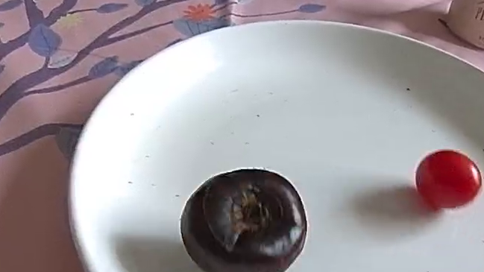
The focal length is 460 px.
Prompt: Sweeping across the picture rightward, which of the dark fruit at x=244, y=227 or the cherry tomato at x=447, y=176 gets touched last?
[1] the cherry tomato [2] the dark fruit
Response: [1] the cherry tomato

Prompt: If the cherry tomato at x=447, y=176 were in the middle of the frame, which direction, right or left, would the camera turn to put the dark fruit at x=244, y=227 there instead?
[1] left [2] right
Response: [1] left

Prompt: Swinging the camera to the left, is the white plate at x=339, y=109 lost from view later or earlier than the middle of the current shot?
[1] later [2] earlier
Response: [2] earlier

